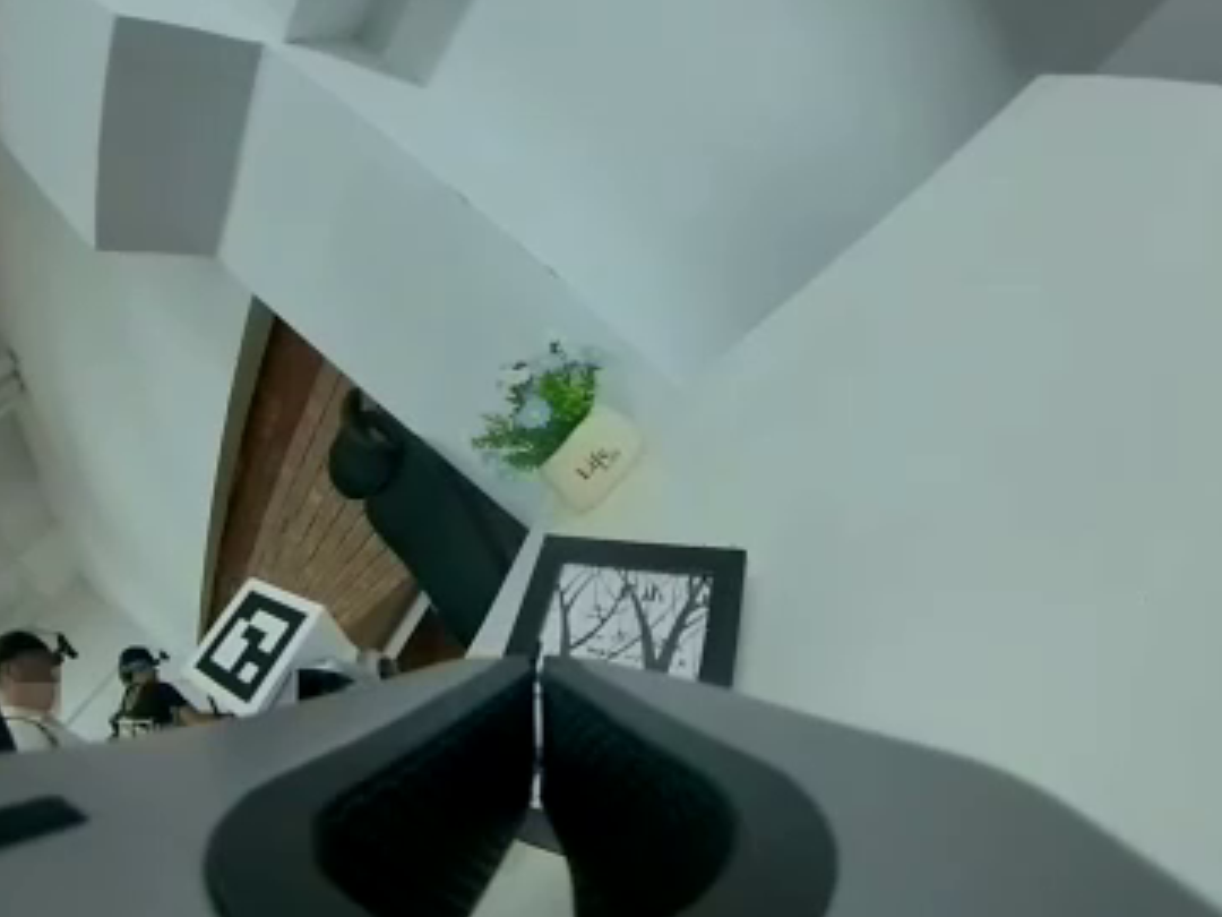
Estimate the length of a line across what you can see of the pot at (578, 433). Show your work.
True size ≈ 11.5 cm
Edge pixels: (561, 497), (628, 420)
Size in the image = √((628 − 561)² + (497 − 420)²) = 102 px
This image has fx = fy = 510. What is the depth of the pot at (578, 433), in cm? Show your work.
Distance = focal length × true size ÷ size in the image = 510 × 11.5 ÷ 102 = 57.5 cm
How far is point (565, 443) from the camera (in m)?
0.56
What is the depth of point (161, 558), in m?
2.16
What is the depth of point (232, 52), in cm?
53.7
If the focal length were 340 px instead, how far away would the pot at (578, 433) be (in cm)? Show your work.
Distance = focal length × true size ÷ size in the image = 340 × 11.5 ÷ 102 = 38.3 cm
